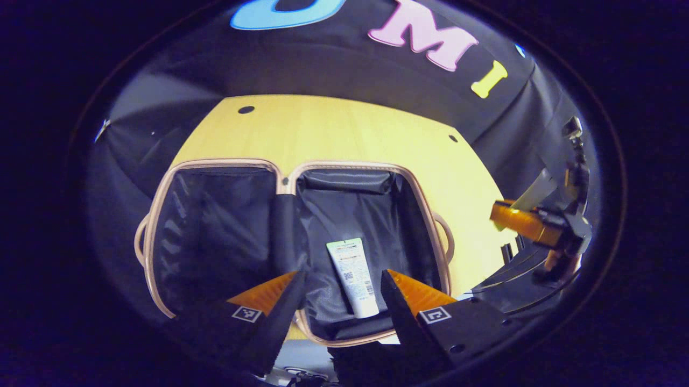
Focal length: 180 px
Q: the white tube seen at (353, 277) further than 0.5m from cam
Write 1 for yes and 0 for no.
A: 0
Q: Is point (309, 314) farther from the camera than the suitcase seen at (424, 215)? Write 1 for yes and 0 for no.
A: 0
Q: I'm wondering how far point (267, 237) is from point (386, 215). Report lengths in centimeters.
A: Approx. 21.3cm.
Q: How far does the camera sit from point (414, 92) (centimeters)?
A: Approx. 50.5cm.
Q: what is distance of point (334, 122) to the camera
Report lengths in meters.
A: Approx. 0.480m.
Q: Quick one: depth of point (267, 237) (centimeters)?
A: Approx. 21.6cm.
